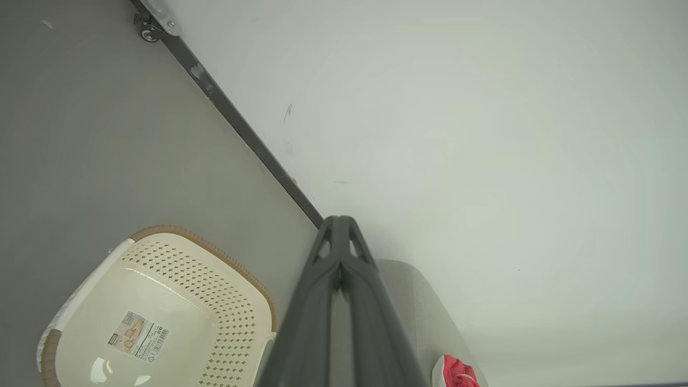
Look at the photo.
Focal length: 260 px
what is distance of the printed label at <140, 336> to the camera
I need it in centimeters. about 42.6 centimeters
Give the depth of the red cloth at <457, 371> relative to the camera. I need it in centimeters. about 57.1 centimeters
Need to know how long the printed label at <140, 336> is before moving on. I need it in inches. about 3.2 inches
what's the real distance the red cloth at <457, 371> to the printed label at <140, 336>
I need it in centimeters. about 64.0 centimeters
